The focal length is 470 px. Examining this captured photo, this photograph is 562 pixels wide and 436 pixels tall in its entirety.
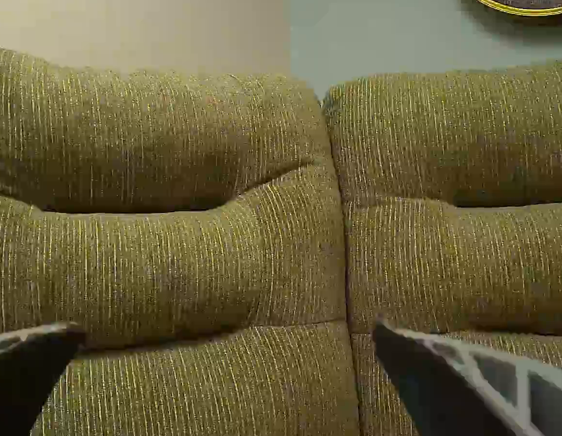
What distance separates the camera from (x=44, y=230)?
0.585 m

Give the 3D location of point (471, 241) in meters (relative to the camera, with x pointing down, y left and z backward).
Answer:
(0.036, -0.291, -0.731)

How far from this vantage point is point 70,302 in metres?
0.572

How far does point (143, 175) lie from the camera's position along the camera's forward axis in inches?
26.98

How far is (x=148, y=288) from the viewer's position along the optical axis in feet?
2.019

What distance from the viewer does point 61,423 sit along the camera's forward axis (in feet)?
1.697

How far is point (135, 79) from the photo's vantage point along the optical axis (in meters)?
0.711

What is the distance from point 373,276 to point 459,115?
30.1cm

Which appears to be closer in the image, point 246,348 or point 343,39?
point 246,348

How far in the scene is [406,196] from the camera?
790mm

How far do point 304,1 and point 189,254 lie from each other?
4.427 ft

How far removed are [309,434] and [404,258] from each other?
0.961 feet

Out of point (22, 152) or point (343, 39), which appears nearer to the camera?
point (22, 152)

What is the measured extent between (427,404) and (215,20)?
60.41 inches

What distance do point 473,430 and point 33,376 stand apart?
0.275 ft

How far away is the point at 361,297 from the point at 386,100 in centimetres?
34.4

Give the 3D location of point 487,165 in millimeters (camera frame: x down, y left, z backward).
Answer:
(-85, -336, -772)

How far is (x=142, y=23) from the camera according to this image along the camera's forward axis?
1.251m

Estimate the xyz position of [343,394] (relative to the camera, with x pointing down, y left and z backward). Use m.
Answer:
(0.257, -0.094, -0.692)

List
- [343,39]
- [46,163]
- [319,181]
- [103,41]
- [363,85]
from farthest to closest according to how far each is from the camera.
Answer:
1. [343,39]
2. [103,41]
3. [363,85]
4. [319,181]
5. [46,163]

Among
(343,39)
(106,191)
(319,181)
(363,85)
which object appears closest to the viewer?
(106,191)

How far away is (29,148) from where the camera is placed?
593 millimetres

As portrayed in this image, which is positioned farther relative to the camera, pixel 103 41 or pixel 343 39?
pixel 343 39
